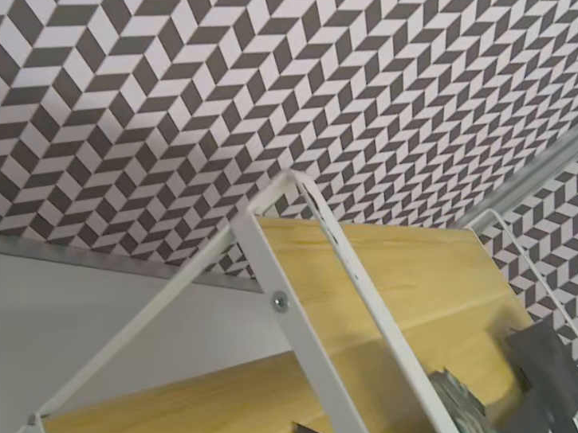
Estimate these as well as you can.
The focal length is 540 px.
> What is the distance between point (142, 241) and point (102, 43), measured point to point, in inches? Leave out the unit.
10.7
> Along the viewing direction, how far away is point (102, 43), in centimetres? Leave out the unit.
43.5
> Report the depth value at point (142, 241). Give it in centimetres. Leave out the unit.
65.1
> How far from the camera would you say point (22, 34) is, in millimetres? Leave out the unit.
403
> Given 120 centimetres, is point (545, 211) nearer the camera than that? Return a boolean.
True
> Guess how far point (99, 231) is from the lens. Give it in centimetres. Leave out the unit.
60.2
